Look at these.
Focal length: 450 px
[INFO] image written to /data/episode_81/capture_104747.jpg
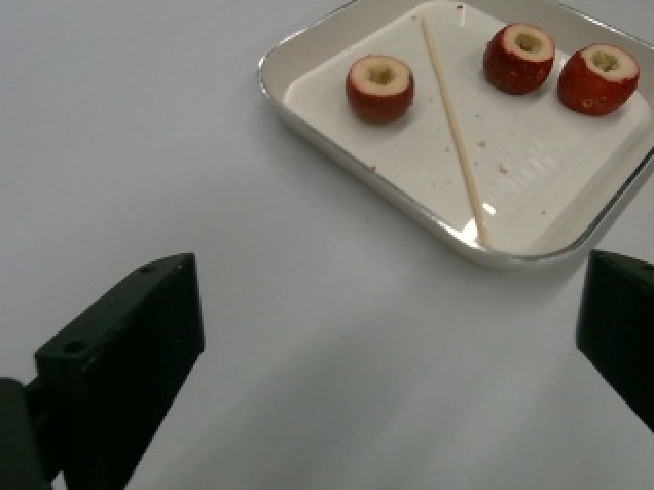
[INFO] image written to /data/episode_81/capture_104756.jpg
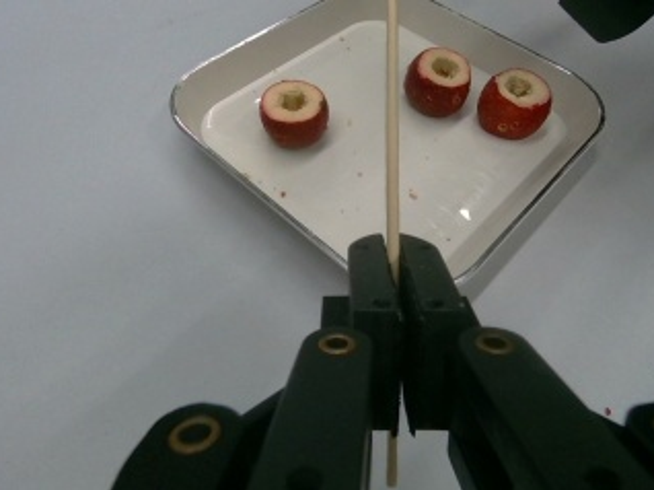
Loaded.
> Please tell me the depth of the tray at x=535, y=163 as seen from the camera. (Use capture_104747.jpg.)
about 0.19 metres
